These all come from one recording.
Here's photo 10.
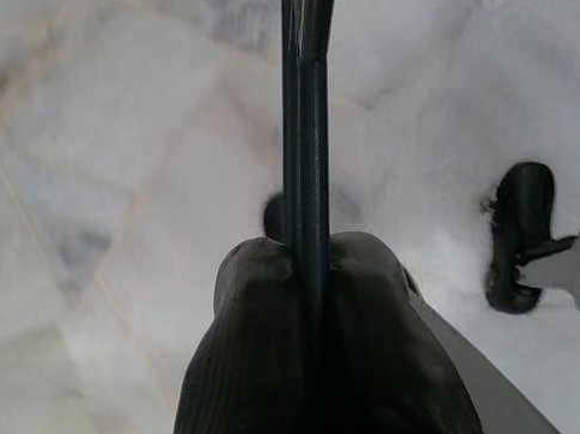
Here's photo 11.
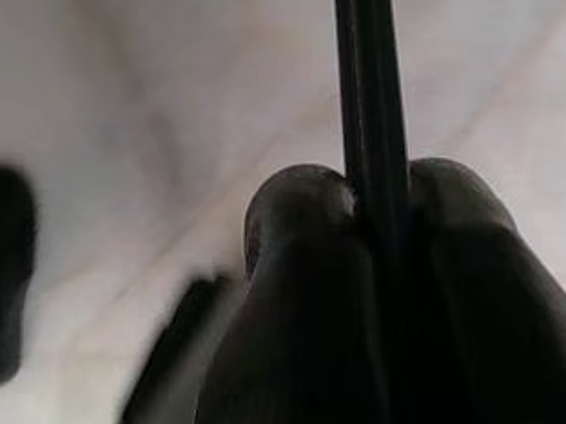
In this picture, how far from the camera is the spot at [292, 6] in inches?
about 23.7 in

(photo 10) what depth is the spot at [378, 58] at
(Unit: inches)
about 24.2 in

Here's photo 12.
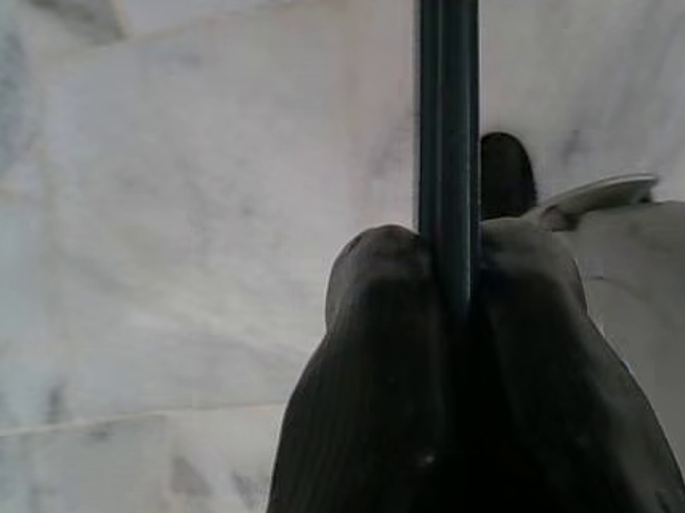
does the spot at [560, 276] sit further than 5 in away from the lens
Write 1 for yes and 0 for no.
0

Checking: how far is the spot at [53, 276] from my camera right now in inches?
about 27.7 in

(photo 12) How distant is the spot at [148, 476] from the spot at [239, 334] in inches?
about 7.5 in

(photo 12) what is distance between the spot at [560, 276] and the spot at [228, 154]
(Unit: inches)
about 23.7 in

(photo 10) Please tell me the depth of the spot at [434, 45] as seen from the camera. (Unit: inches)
about 24.1 in

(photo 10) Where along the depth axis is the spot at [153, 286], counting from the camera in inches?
about 25.7 in

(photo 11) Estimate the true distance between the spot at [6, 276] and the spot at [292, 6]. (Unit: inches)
about 12.7 in

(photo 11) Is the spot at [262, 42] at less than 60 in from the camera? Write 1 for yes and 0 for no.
1

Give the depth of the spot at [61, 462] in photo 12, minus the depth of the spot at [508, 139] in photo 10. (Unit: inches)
4.7 in

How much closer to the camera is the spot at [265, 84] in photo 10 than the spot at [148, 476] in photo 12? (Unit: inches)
4.3 in

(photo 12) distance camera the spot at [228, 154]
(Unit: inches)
about 25.6 in

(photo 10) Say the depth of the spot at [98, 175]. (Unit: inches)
about 25.2 in

